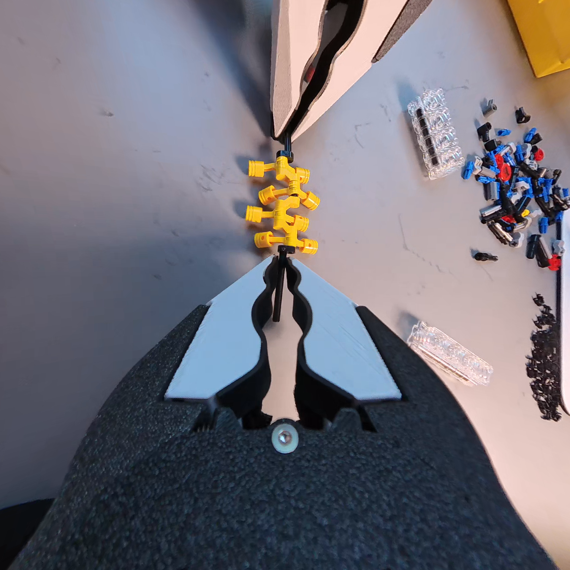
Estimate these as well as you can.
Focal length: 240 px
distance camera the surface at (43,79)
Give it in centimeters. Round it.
13 centimeters.
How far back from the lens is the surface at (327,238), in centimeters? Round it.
18 centimeters.
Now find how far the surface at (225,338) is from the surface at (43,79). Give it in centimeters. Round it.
18 centimeters.
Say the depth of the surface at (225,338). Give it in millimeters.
82 millimeters.
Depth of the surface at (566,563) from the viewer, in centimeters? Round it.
22 centimeters.
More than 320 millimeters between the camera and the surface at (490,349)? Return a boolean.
False
